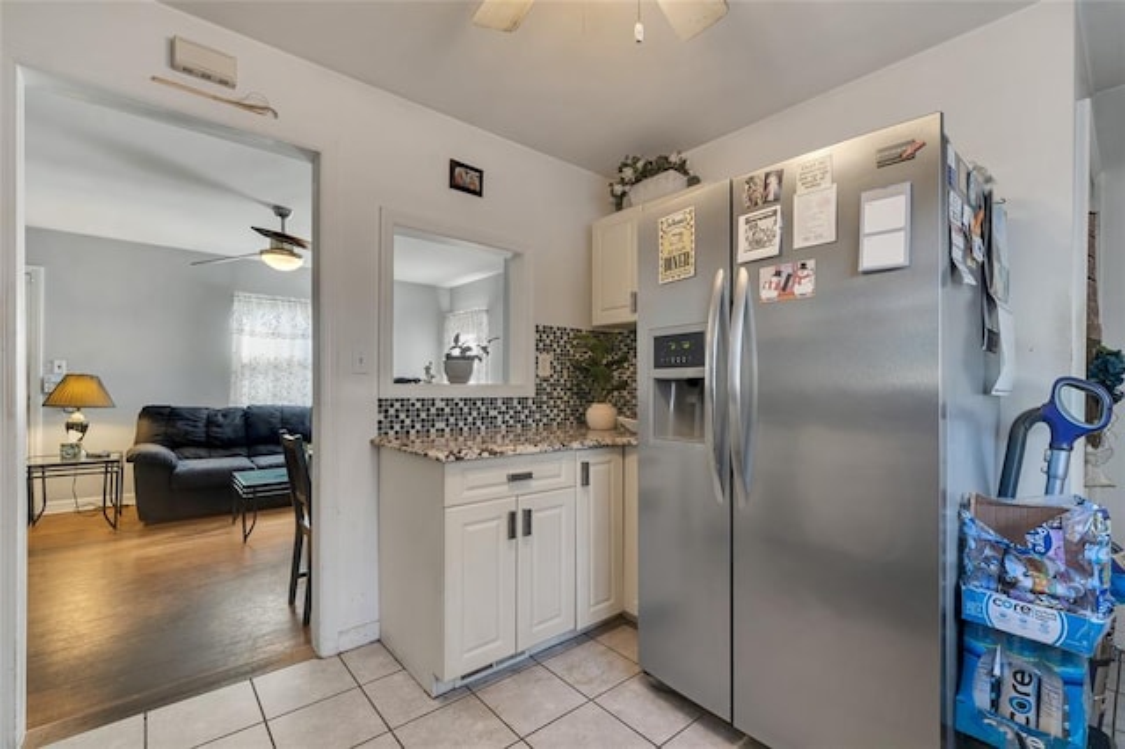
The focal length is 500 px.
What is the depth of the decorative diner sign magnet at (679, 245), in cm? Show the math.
Edge pixels: (676, 210), (676, 281)
Actual size ≈ 24.7 cm
Size in pixels = 281 − 210 = 71 px
Depth = focal length × actual size / size in pixels = 500 × 24.7 / 71 = 173.9 cm
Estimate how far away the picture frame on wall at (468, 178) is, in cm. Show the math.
Edge pixels: (450, 159), (482, 197)
Actual size ≈ 25.0 cm
Size in pixels = √((482 − 450)² + (197 − 159)²) = 50 px
Depth = focal length × actual size / size in pixels = 500 × 25.0 / 50 = 250.0 cm
